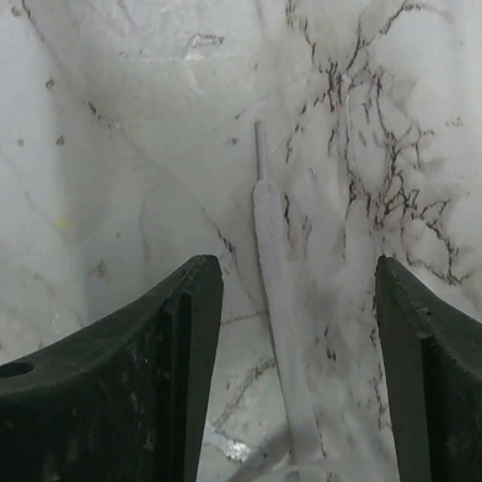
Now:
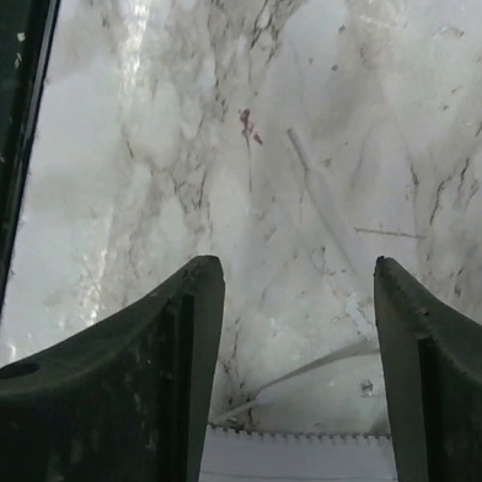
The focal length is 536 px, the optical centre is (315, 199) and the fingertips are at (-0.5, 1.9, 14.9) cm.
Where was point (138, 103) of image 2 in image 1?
out of view
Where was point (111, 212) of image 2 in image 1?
out of view
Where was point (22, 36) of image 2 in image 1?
out of view
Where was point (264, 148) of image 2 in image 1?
[0, 284]
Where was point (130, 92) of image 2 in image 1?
out of view
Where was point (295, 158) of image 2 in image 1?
[51, 280]
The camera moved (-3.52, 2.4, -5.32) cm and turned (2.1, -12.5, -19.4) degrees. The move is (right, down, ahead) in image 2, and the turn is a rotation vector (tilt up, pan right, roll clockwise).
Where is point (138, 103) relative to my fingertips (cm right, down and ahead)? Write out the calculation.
Same point in image 1: out of view, so can't triangulate
Depth ≈ 19.9 cm
Right of the camera = (x − centre x) × depth ÷ focal length = (138 − 315) × 19.9 ÷ 536 = -6.6 cm
Down from the camera = (y − centre y) × depth ÷ focal length = (103 − 199) × 19.9 ÷ 536 = -3.6 cm
Offset = (right, down, depth) − fingertips = (-6.6, -3.6, 19.9) − (-0.5, 1.9, 14.9) = (-6.1, -5.5, 5.0) cm
Between the fingers? no
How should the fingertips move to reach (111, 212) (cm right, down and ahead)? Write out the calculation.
Same point in image 1: out of view, so can't triangulate
Depth ≈ 20.3 cm
Right of the camera = (x − centre x) × depth ÷ focal length = (111 − 315) × 20.3 ÷ 536 = -7.7 cm
Down from the camera = (y − centre y) × depth ÷ focal length = (212 − 199) × 20.3 ÷ 536 = 0.5 cm
Offset = (right, down, depth) − fingertips = (-7.7, 0.5, 20.3) − (-0.5, 1.9, 14.9) = (-7.2, -1.4, 5.4) cm
Between the fingers? no
